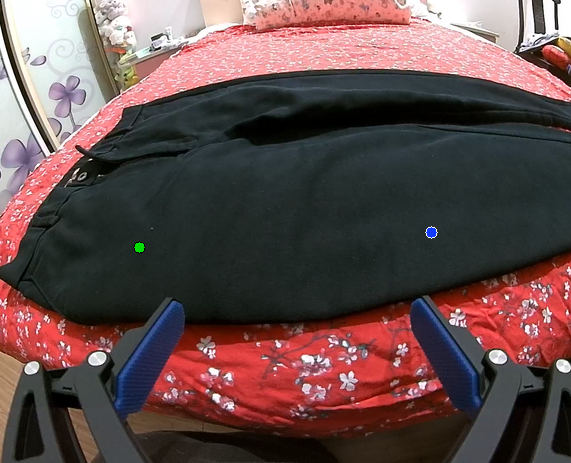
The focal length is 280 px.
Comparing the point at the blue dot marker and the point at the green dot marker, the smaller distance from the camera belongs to the point at the blue dot marker.
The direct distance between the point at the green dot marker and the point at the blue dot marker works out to 7.4 in.
